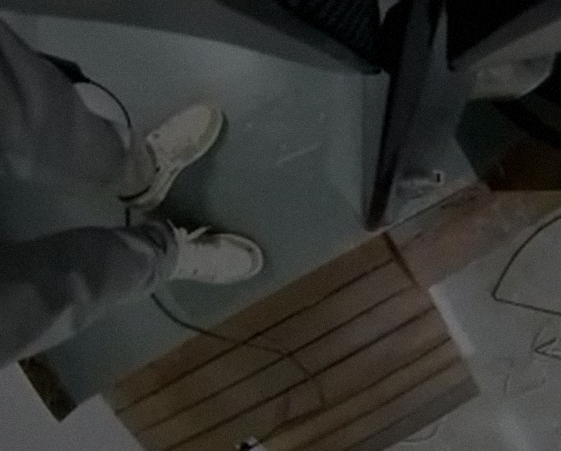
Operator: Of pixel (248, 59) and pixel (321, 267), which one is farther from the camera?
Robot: pixel (321, 267)
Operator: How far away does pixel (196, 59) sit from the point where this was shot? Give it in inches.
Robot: 27.1 inches
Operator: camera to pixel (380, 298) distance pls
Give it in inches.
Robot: 31.2 inches
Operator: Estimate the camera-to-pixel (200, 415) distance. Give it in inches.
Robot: 36.1 inches
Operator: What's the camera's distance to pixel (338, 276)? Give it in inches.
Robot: 31.5 inches
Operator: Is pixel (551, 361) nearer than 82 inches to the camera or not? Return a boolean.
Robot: true
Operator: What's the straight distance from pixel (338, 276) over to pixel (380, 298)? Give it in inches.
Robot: 4.7 inches
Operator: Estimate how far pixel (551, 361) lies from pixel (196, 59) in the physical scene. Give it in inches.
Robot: 57.8 inches
